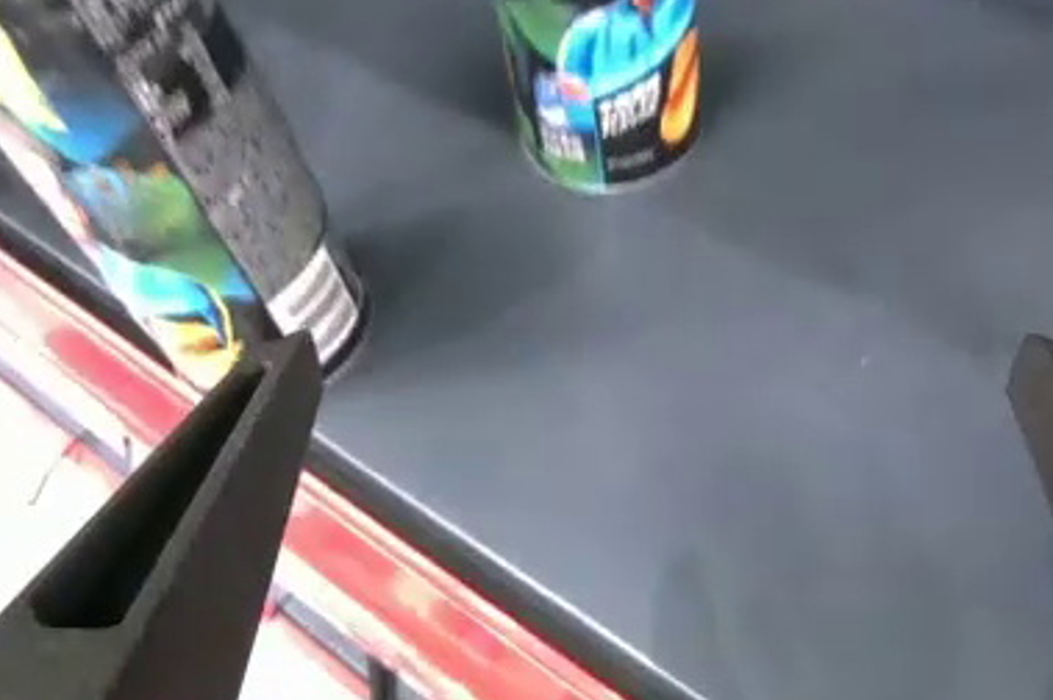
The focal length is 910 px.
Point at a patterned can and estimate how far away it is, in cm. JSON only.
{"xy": [54, 1], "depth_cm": 15.7}
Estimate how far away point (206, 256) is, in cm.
21.0
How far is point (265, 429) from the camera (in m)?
0.106
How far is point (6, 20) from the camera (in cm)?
15.7
